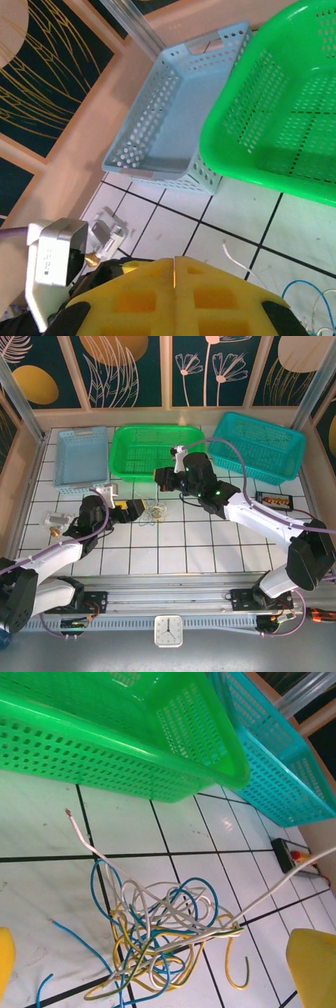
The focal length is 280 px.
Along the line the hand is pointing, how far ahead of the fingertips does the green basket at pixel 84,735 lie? It's 11.4cm.
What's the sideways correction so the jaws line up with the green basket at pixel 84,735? It comes to 4.0cm to the left.
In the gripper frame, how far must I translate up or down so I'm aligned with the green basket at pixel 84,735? A correction of 5.5cm up.
